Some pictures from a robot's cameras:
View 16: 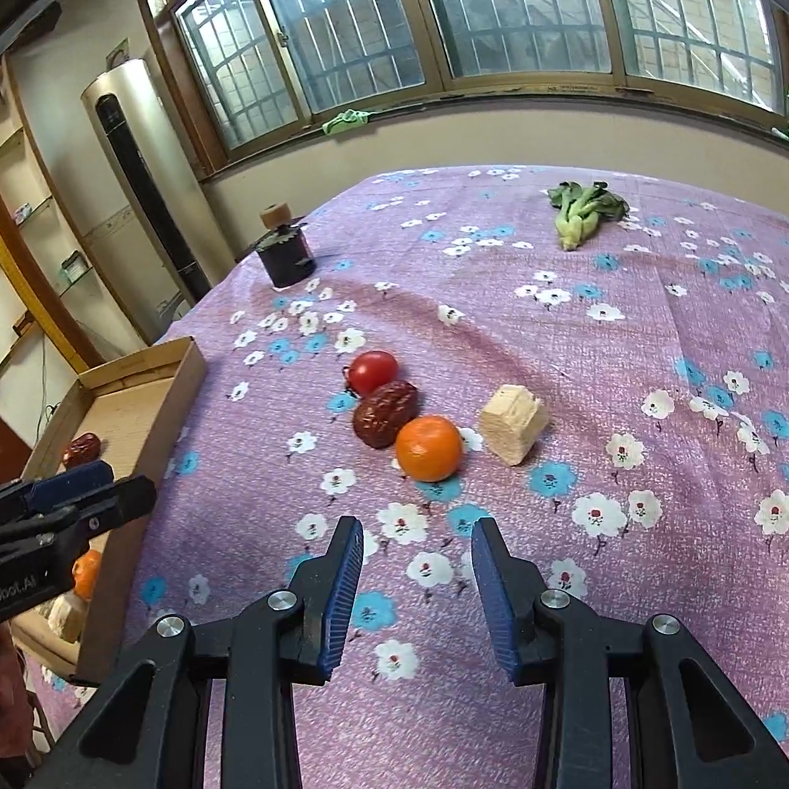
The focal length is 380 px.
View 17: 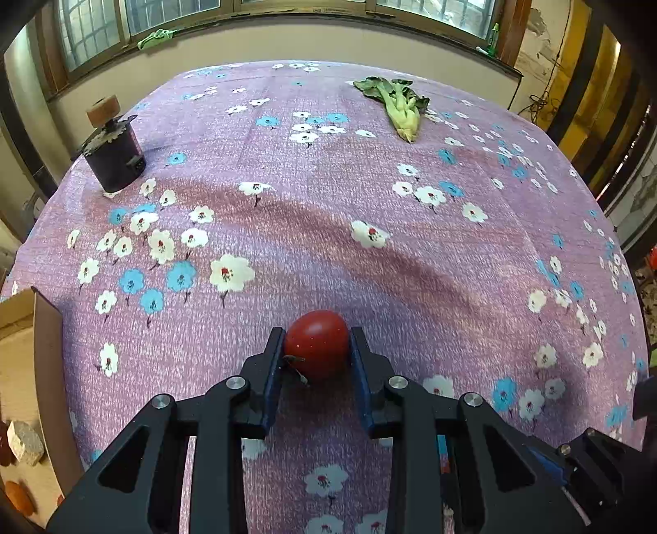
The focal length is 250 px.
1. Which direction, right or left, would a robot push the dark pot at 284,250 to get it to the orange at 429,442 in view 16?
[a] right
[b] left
[a] right
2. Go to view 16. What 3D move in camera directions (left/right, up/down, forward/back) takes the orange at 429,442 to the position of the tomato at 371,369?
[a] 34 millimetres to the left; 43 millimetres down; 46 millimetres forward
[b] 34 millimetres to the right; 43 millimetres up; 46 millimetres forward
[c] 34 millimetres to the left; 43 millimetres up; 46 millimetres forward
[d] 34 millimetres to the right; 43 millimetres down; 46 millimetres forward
[c] 34 millimetres to the left; 43 millimetres up; 46 millimetres forward
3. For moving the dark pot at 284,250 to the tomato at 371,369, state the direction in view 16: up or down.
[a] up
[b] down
[b] down
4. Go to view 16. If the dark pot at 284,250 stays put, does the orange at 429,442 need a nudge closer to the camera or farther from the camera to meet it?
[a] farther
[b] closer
[a] farther
